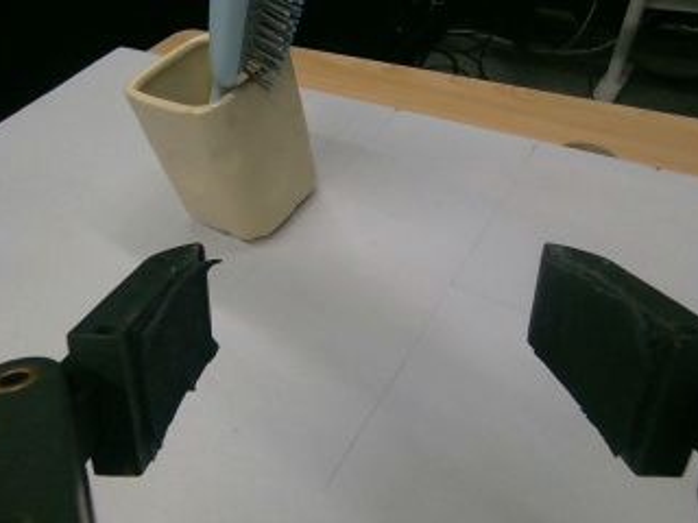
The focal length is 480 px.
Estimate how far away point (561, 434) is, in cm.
21.7
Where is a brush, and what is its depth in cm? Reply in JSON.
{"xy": [251, 25], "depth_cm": 22.5}
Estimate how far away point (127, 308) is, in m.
0.073
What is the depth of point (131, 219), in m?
0.367
